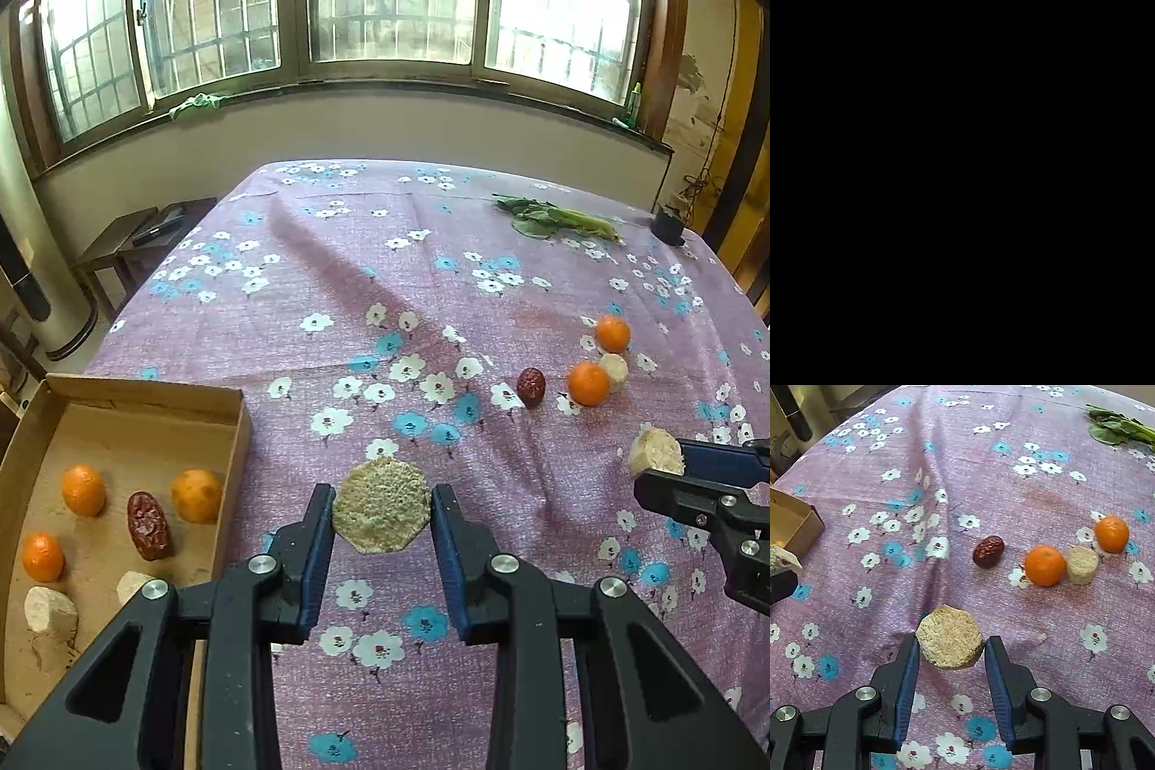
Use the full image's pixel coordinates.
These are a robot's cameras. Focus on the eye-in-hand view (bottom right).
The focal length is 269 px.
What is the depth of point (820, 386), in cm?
152.8
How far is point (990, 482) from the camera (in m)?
0.291
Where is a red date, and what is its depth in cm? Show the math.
Position in the image: (988, 551)
Edge pixels: (981, 568), (995, 535)
Size in pixels = √((995 − 981)² + (568 − 535)²) = 36 px
Real size ≈ 3.2 cm
Depth = focal length × real size / size in pixels = 269 × 3.2 / 36 = 23.9 cm
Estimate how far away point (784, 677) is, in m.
0.214
